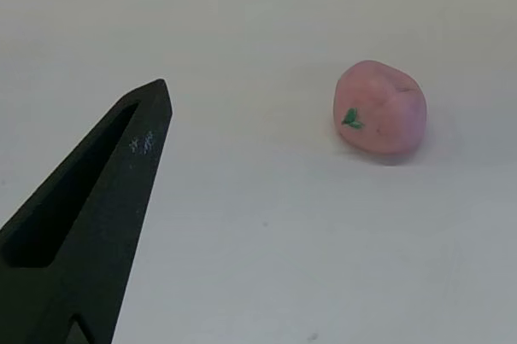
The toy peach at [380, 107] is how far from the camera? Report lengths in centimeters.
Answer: Roughly 31 cm.
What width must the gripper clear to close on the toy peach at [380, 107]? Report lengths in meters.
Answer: Maybe 0.06 m.
